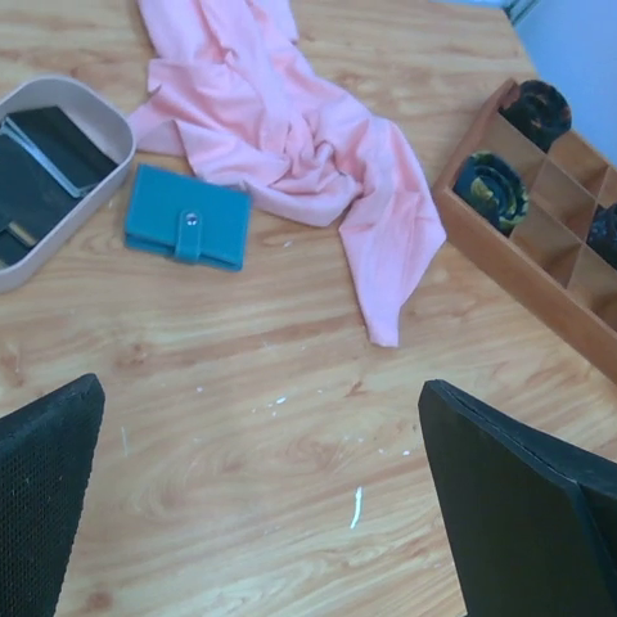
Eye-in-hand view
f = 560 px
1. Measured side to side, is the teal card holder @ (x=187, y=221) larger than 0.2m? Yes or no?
no
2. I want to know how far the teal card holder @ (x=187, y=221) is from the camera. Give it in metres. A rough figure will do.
Around 0.47m.
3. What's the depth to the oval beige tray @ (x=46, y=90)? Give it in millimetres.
It's about 453mm away.
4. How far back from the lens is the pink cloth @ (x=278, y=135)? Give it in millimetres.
About 535mm from the camera.
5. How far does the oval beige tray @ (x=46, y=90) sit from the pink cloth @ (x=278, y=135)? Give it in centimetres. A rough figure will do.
That's roughly 21cm.
